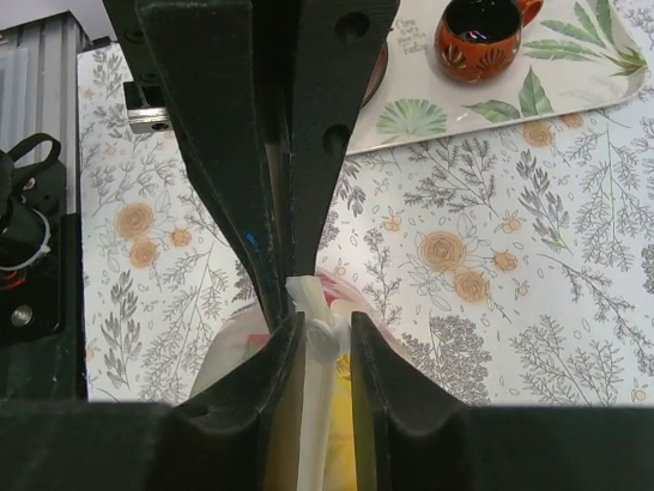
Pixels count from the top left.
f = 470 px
The estimated depth of the dark mug located at (x=478, y=38) from the camera is 471 millimetres.
Seen from the wrist camera, the dark mug located at (x=478, y=38) is offset from the fingertips by 146 millimetres right.
